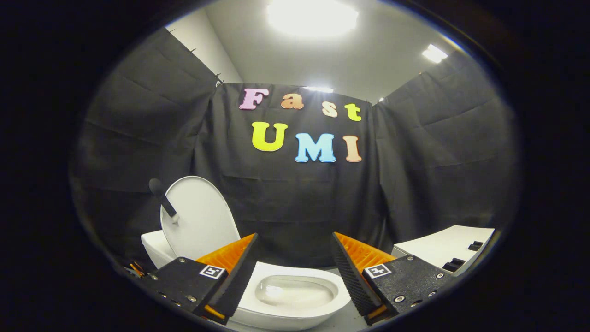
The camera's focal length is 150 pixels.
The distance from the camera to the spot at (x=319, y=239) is 1.10m.
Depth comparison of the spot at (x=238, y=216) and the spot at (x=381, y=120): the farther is the spot at (x=381, y=120).
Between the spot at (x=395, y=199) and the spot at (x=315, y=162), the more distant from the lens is the spot at (x=315, y=162).
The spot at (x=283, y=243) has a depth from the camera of 1.05m.
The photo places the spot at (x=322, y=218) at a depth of 1.15m.
